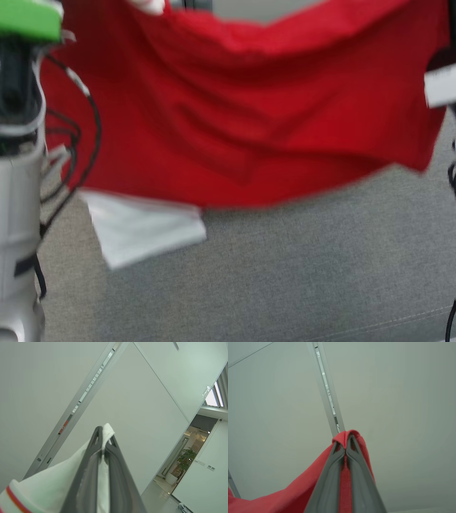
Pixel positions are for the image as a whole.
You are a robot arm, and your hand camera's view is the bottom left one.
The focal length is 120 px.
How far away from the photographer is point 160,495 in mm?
3052

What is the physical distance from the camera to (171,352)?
29.82 inches

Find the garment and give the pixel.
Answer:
(49, 486)

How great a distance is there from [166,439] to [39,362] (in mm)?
1063

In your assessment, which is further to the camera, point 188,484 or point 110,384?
point 188,484

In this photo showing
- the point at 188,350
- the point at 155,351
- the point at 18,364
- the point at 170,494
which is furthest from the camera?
the point at 170,494

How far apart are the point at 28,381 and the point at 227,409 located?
375.4 centimetres

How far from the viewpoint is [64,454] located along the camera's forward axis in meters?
0.60

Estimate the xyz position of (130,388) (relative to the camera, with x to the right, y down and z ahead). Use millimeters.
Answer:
(98, -234, 693)

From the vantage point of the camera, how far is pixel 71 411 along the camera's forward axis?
0.55 metres

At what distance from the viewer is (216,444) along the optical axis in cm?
309.8

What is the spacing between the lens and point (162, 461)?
3.814 feet

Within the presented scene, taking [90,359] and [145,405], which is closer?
[90,359]

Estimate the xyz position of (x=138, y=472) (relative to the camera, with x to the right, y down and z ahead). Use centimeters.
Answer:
(20.9, 38.5, 102.9)

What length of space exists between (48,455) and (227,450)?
3797mm

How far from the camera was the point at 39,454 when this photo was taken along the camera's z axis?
0.53 meters

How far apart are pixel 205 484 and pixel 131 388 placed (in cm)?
342.0

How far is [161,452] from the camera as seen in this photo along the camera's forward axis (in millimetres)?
1108
